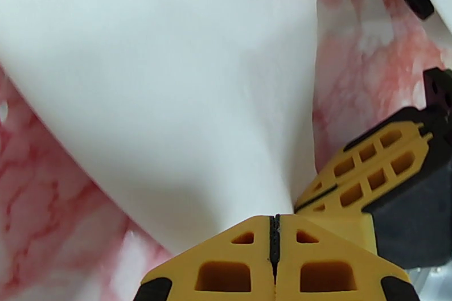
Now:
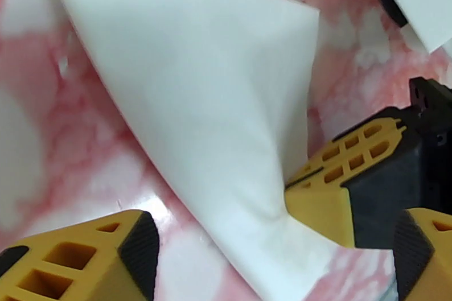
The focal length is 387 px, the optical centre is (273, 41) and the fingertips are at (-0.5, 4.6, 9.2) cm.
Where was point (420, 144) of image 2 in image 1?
out of view
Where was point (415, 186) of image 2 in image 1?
[446, 203]
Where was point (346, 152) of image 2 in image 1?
[363, 166]
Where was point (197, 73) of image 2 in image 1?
[176, 98]
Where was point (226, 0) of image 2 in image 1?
[204, 4]
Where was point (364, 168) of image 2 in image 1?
[387, 188]
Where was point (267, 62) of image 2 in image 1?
[261, 71]
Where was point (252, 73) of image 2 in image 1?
[244, 84]
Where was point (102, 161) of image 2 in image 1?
[71, 223]
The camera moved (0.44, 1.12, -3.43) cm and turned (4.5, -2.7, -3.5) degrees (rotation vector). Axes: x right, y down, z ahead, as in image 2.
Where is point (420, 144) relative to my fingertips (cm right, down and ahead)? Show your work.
Match in image 1: out of view, so can't triangulate
Depth ~ 14.4 cm
Right of the camera ~ 5.9 cm
Down from the camera ~ 4.2 cm
Offset = (right, down, depth) - fingertips = (5.9, 4.2, 14.4) - (-0.5, 4.6, 9.2) = (6.4, -0.4, 5.2) cm
Between the fingers? no
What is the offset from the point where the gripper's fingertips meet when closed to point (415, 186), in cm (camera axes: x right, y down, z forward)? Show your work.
Match in image 1: (446, 203)
Lens distortion: too large to triangulate
Depth ~ 14.6 cm
Right of the camera ~ 6.0 cm
Down from the camera ~ 6.1 cm
Offset = (right, down, depth) - fingertips = (6.0, 6.1, 14.6) - (-0.5, 4.6, 9.2) = (6.5, 1.5, 5.4) cm
Between the fingers? no
